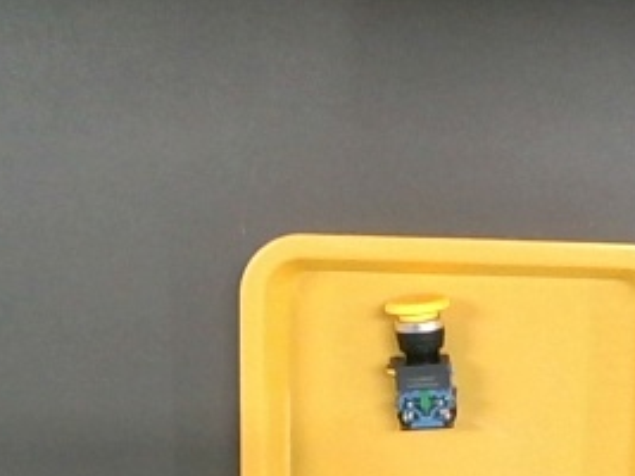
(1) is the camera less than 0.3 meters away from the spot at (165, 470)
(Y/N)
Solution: N
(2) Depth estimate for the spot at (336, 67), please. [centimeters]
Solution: around 57.7 centimeters
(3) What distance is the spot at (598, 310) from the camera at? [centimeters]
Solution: around 55.1 centimeters
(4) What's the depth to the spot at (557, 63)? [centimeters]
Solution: around 55.3 centimeters
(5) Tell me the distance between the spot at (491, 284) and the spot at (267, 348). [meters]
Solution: around 0.143 meters
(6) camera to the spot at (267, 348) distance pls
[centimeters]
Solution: around 56.8 centimeters
